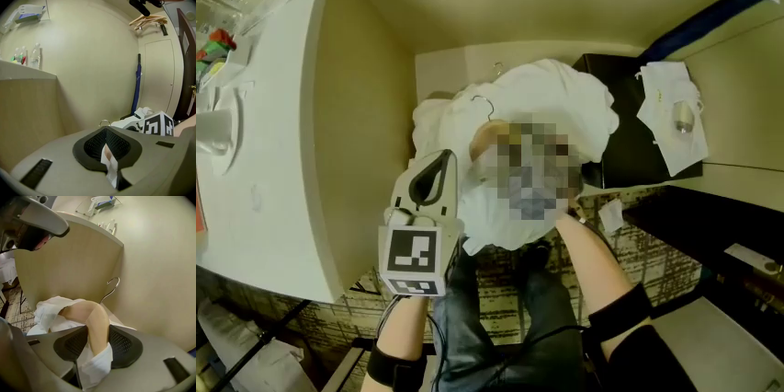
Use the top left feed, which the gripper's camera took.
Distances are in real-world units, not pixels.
The distance of the spot at (138, 95) from the spot at (91, 60) is about 0.662 meters.
From the lens, the spot at (87, 111) is about 0.505 meters away.
Looking through the camera, the spot at (137, 77) is about 0.606 meters away.
The spot at (55, 103) appears at a camera distance of 0.330 meters.
In this image, the depth of the spot at (138, 95) is roughly 0.622 meters.
